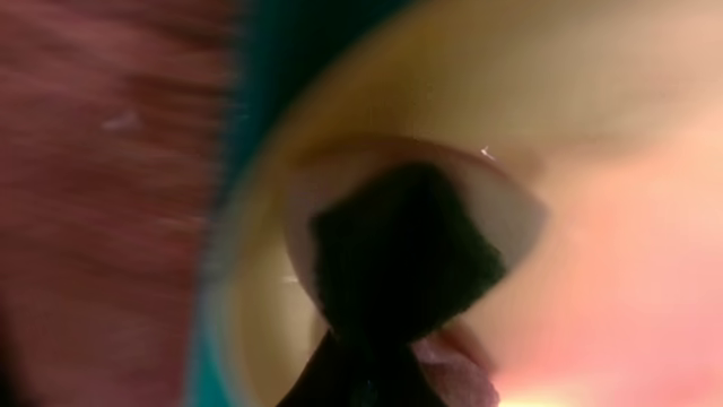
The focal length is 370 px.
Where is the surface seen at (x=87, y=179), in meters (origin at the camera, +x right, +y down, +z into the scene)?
(-0.076, -0.007, 0.101)

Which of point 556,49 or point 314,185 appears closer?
point 556,49

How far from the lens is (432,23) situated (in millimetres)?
70

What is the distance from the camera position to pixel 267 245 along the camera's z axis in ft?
0.325

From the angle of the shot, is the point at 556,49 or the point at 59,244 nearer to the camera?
the point at 556,49

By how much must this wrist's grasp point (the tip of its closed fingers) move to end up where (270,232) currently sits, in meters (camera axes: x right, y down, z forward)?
(-0.023, -0.026, 0.002)

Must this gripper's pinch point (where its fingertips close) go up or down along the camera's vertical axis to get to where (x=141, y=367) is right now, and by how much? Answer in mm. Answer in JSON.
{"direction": "down", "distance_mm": 28}

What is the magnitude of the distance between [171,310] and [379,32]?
0.354 ft

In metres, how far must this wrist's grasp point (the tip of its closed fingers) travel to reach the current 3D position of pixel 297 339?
0.023

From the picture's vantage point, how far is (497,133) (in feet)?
0.252

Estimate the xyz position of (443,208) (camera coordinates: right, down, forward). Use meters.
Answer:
(0.018, 0.001, 0.083)

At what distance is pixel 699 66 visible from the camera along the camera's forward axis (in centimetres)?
6.6

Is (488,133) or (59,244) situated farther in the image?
(59,244)

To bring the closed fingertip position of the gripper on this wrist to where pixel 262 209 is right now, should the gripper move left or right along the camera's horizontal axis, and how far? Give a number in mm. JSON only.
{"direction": "left", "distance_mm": 25}

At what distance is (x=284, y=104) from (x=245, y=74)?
0.011m

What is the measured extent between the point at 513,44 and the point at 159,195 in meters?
0.094

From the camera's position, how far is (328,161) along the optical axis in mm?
87

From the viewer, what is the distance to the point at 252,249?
0.101m

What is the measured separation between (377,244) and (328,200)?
0.055ft

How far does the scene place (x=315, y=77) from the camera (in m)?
0.080

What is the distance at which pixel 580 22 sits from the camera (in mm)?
67

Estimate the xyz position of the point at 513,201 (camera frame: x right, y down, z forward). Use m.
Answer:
(0.034, -0.001, 0.083)

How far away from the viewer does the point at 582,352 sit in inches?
3.90

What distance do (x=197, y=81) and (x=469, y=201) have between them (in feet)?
0.226

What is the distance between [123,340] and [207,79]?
0.105 meters
